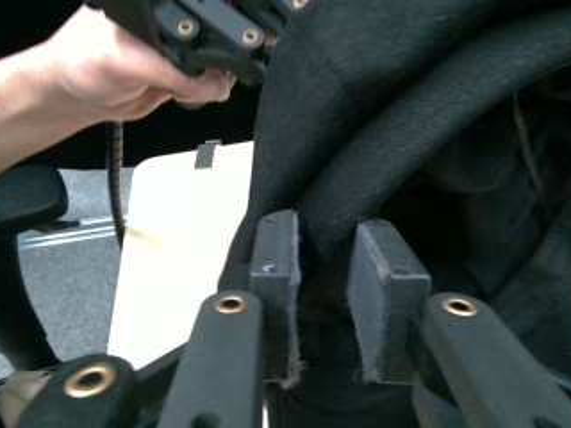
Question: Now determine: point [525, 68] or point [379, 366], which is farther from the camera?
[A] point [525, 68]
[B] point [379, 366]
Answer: A

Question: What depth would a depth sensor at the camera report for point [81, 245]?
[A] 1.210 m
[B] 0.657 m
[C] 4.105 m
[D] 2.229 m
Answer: A

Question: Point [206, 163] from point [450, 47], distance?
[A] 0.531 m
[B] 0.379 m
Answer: B

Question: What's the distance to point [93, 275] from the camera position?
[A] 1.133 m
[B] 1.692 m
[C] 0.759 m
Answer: A

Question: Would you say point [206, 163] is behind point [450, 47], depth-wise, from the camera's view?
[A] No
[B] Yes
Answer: B

